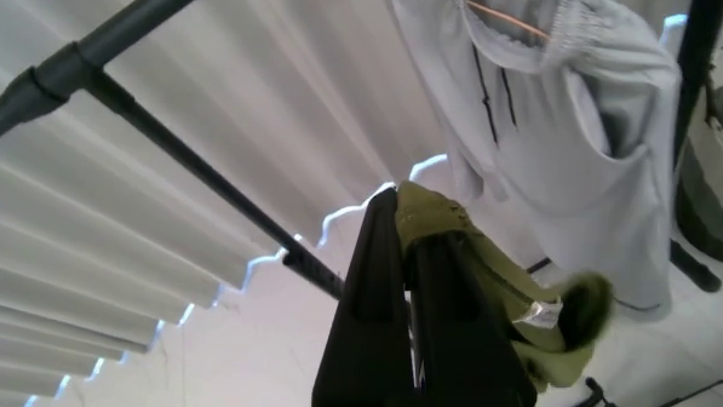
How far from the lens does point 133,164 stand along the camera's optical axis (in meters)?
1.16

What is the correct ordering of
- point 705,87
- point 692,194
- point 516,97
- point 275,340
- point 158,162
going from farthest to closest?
1. point 275,340
2. point 158,162
3. point 692,194
4. point 705,87
5. point 516,97

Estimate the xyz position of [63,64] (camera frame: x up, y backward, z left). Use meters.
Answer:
(0.114, -0.323, 0.245)

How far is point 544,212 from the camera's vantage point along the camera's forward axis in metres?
0.72

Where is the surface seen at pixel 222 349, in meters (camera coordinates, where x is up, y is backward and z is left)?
(-0.581, -1.549, 0.551)

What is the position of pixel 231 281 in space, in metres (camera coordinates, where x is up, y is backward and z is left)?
(-0.327, -1.636, 0.538)

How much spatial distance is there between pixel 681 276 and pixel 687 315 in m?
0.10

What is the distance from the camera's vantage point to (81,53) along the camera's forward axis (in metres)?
0.33

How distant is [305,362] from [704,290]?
1.19 meters

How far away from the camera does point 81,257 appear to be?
128.7 centimetres

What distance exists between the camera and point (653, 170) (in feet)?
1.57

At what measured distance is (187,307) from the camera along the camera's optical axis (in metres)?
1.69

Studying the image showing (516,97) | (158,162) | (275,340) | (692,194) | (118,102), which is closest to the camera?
(118,102)

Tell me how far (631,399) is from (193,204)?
138.5 centimetres

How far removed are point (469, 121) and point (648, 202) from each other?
27.3 cm

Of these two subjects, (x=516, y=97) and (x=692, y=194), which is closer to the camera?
(x=516, y=97)

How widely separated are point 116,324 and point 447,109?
1.61 m

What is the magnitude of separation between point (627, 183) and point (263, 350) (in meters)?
1.32

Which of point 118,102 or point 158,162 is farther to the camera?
point 158,162

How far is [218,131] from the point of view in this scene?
1.15m

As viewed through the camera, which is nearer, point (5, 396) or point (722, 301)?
point (722, 301)

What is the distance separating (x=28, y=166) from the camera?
3.393 feet

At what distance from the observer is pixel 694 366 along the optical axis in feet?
3.01
